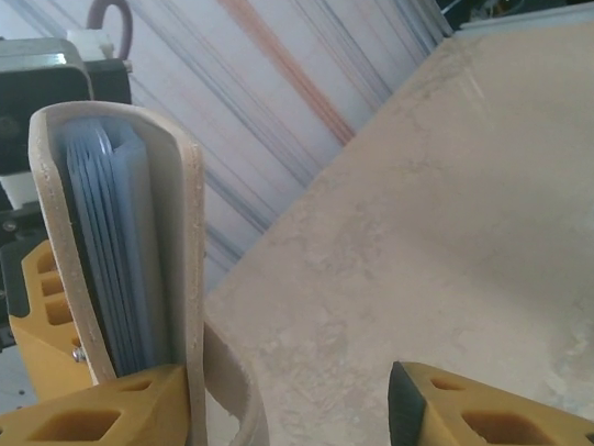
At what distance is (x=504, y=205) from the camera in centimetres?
42.5

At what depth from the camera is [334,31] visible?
0.73 meters

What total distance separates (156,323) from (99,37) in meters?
0.13

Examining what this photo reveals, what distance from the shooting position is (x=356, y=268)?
1.683 feet

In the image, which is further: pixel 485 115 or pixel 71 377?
pixel 485 115

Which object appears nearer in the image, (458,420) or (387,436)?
(458,420)

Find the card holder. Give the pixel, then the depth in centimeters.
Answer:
(116, 252), 8.1 centimeters

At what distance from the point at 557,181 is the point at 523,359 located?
0.582 ft

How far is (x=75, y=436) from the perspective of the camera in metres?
0.07

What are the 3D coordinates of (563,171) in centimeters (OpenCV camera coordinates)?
(24.8, -4.7, 40.4)

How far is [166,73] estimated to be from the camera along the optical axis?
661mm

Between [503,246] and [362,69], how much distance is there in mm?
484

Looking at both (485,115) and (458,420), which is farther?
(485,115)

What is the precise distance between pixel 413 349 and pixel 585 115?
0.29 meters

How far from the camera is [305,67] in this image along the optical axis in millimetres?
738

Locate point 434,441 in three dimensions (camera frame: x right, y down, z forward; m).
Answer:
(0.022, 0.035, 0.068)

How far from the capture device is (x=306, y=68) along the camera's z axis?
0.74 metres

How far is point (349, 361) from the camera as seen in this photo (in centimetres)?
42.7
